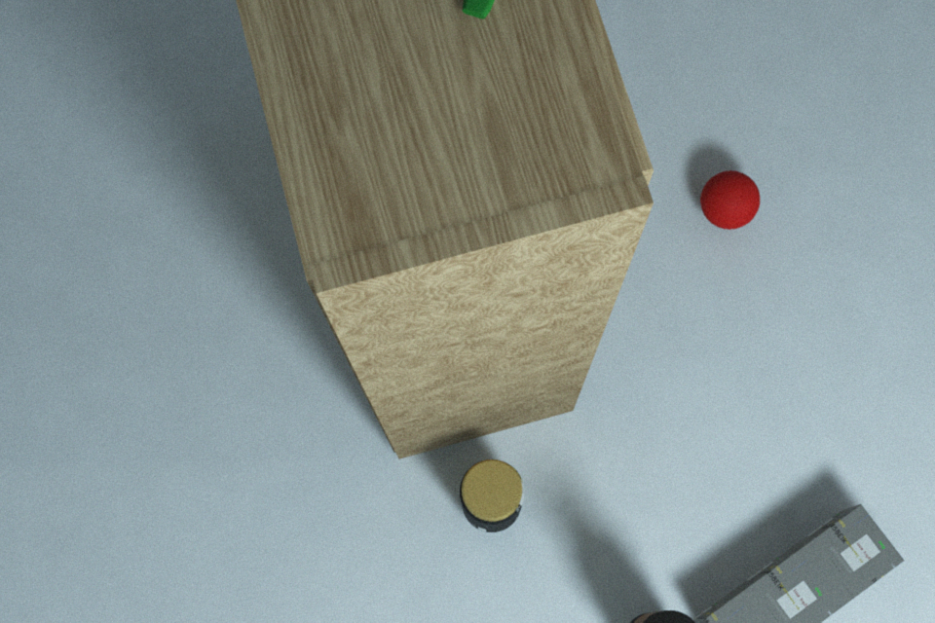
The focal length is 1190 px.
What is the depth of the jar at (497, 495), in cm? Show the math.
Physical size ≈ 6.3 cm
Opposite edges: (460, 495), (523, 495)
Apparent size = 523 - 460 = 63 px
Distance from the camera = focal length × physical size / apparent size = 1190 × 6.3 / 63 = 119.0 cm
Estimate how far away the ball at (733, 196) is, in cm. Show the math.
Physical size ≈ 6.5 cm
Opposite edges: (709, 221), (751, 179)
Apparent size = √((751 - 709)² + (221 - 179)²) = 59 px
Distance from the camera = focal length × physical size / apparent size = 1190 × 6.5 / 59 = 131.1 cm
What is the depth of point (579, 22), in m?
0.717
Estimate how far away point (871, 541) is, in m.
1.214
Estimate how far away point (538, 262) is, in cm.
73.6
